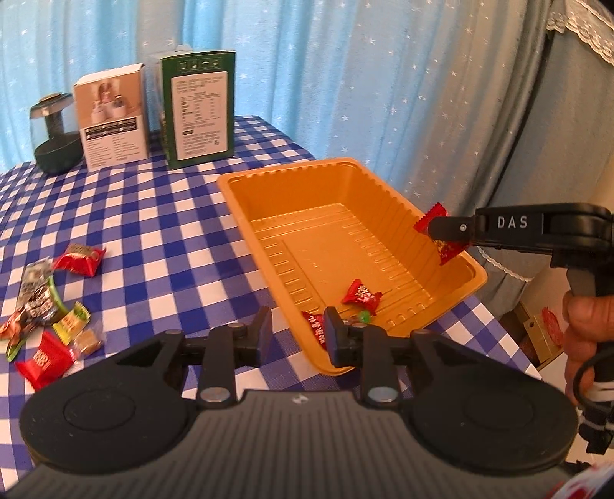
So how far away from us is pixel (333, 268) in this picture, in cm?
About 33.8 centimeters.
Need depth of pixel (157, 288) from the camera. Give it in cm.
Estimated at 28.3 centimeters.
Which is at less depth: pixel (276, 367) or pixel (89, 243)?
That's pixel (276, 367).
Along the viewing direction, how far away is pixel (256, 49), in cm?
Depth: 61.3 centimeters.
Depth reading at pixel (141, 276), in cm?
I'd estimate 29.0 centimeters.
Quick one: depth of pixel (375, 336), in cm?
Its depth is about 9.1 centimeters.
